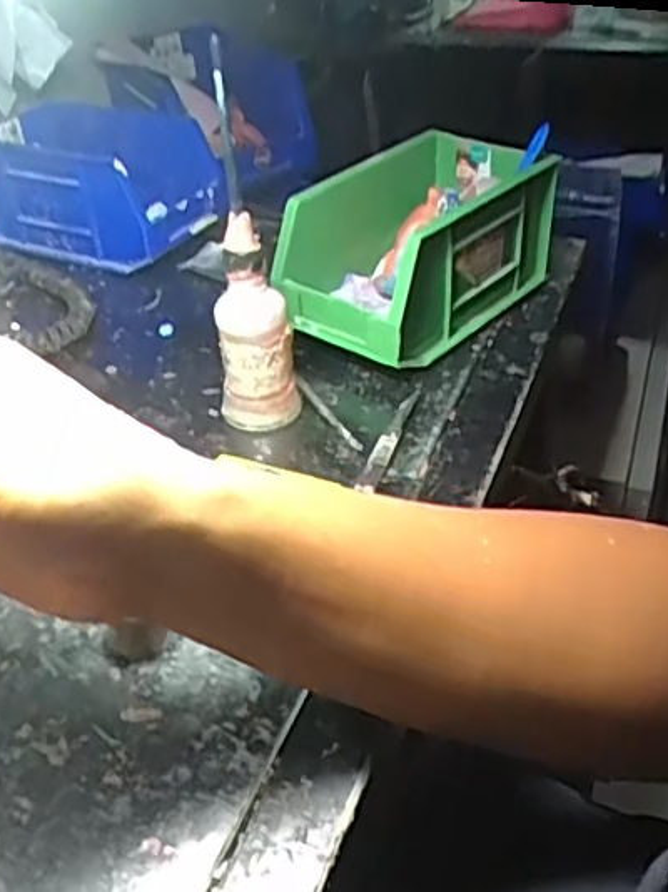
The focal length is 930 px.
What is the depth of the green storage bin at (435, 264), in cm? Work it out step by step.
Opposite edges: (273, 253), (550, 253)
Actual size: about 17.8 cm
Apparent size = 550 - 273 = 277 px
Distance = focal length * actual size / apparent size = 930 * 17.8 / 277 = 59.8 cm
